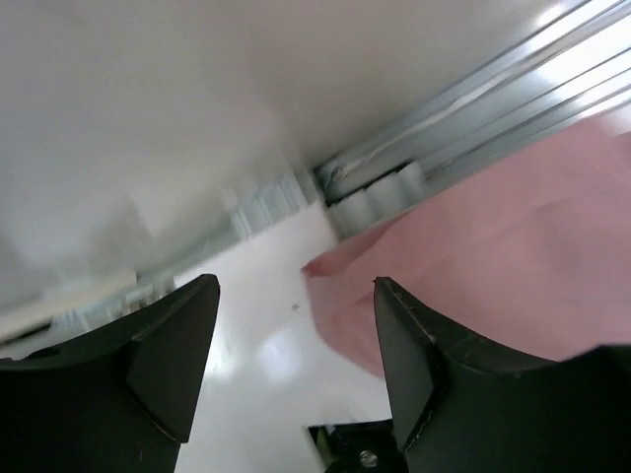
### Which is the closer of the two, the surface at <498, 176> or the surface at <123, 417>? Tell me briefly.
The surface at <123, 417>, by the look of it.

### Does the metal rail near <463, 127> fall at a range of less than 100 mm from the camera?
No

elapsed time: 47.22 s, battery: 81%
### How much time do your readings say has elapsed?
The elapsed time is 47.22 s.

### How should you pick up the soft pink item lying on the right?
Pinch a fold and lift gently

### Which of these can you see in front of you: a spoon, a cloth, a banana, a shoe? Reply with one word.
Cloth

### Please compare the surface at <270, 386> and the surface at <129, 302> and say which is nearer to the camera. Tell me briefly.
Looks like the surface at <270, 386>.

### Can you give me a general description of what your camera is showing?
Two dark gripper fingers reach in from the bottom of the view, over a shiny white surface. A pink cloth lies on the right, next to long silver metal strips. The upper left is a smooth, pale grey surface, and much of the picture is blurry.

